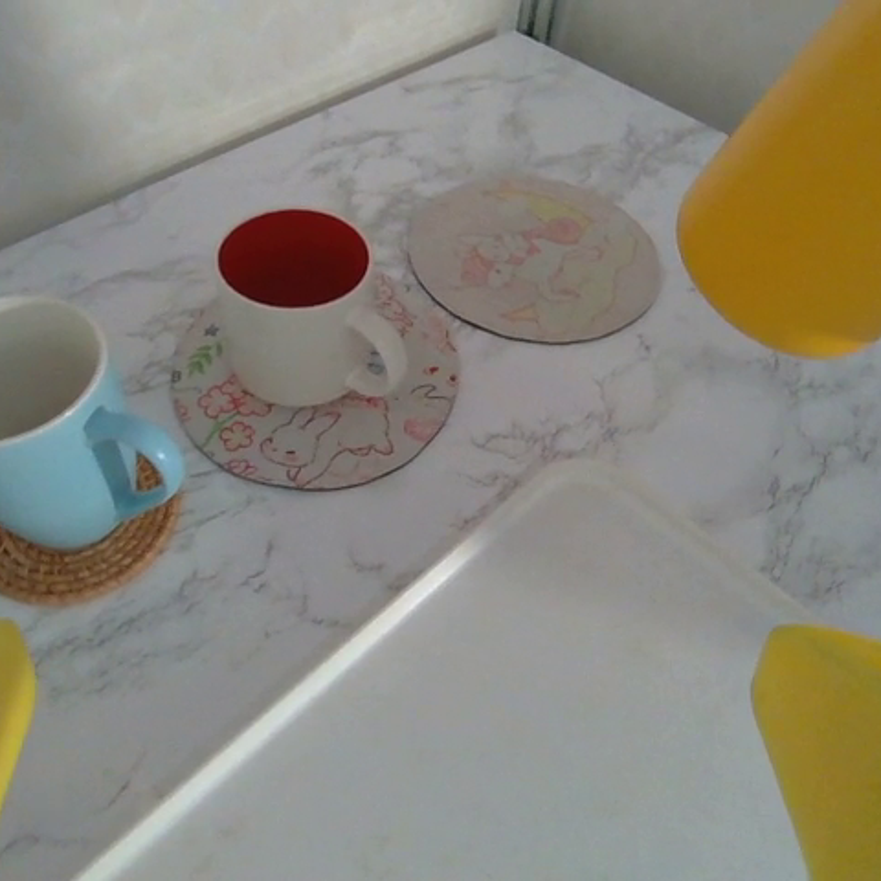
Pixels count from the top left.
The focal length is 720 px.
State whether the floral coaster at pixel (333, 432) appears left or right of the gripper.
left
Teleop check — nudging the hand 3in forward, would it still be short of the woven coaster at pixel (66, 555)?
yes
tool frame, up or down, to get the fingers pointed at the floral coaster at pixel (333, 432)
down
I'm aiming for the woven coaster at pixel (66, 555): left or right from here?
left
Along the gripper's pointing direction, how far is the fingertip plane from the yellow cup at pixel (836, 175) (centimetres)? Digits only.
13.2
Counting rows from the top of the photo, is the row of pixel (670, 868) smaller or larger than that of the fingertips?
larger
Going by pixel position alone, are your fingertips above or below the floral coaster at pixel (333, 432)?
below
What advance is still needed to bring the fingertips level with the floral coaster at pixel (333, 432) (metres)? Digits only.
0.288
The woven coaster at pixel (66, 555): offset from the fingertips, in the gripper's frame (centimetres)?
left: 16.2 / down: 15.2 / forward: 20.8
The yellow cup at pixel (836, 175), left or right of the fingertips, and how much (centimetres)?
right: 11.6
